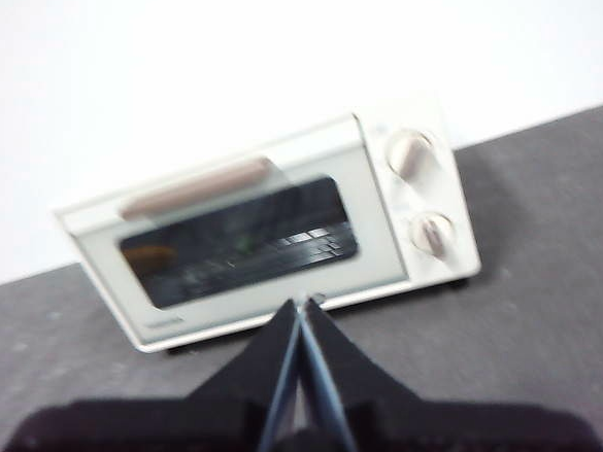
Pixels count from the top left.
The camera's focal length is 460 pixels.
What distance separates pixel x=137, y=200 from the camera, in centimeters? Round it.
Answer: Approx. 40 cm
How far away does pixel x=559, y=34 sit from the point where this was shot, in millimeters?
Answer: Approx. 679 mm
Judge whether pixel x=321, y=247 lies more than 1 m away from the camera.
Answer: Nope
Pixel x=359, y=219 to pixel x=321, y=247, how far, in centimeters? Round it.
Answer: Approx. 5 cm
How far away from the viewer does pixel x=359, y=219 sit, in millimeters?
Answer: Approx. 412 mm
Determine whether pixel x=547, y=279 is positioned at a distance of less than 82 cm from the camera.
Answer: Yep
